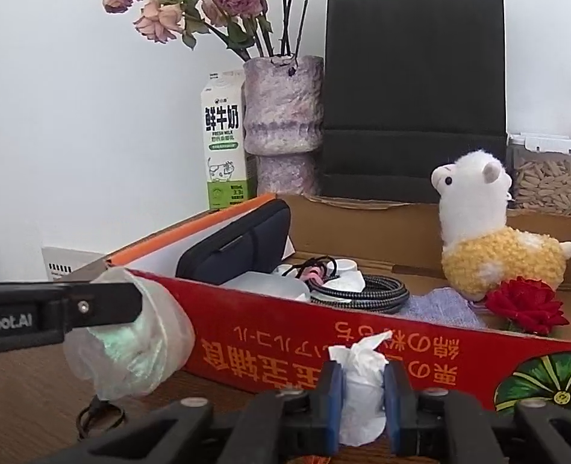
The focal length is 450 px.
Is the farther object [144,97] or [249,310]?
[144,97]

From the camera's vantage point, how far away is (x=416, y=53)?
54.4cm

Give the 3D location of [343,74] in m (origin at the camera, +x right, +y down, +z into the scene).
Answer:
(0.075, -0.221, 0.598)

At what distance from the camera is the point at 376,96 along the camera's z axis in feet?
1.91

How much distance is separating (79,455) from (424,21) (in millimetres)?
603

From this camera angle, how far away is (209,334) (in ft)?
0.85

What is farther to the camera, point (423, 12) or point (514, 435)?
point (423, 12)

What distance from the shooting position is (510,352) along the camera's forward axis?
0.17 m

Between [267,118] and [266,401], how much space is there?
599mm

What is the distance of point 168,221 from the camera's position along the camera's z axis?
38.04 inches

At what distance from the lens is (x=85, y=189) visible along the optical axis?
1.08 m

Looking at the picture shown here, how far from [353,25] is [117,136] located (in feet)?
2.07

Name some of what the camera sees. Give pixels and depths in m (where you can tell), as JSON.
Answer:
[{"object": "dark pouch", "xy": [235, 246], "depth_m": 0.333}, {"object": "plush alpaca", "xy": [488, 240], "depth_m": 0.327}, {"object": "white crumpled tissue", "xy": [362, 391], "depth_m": 0.120}, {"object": "bag", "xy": [132, 348]}, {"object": "black hair tie", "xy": [99, 417]}, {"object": "coiled cable", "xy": [365, 297]}]

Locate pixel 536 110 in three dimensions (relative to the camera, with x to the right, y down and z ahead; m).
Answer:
(0.367, -0.191, 0.578)

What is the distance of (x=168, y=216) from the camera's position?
3.161 feet

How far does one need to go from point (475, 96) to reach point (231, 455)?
0.56 metres

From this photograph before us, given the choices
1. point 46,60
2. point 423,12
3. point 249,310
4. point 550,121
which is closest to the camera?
point 249,310

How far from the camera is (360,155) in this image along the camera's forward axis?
611 millimetres
